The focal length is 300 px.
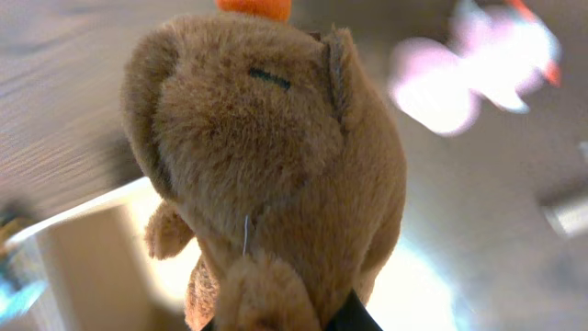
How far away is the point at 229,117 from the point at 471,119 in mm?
252

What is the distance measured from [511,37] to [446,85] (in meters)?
0.055

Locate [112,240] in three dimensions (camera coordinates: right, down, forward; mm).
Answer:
(-174, 74, 288)

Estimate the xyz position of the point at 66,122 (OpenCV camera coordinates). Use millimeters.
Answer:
(-257, -48, 338)

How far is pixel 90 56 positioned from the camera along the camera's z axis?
12.79 inches

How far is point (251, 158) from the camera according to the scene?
7.0 cm

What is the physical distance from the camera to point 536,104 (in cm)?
24.4

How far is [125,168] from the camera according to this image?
0.327 meters

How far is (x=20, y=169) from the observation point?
35.6cm

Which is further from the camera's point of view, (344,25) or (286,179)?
(344,25)

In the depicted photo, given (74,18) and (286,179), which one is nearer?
(286,179)

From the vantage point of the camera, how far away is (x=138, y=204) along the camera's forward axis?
31.3 cm

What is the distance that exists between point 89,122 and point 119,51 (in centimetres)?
8.7

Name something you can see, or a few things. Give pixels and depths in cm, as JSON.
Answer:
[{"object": "fuzzy brown plush toy", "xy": [266, 157], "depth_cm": 6.9}]

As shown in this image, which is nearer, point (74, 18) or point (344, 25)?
point (344, 25)

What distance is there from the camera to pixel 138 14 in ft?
1.016

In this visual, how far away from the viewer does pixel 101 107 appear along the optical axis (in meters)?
0.327
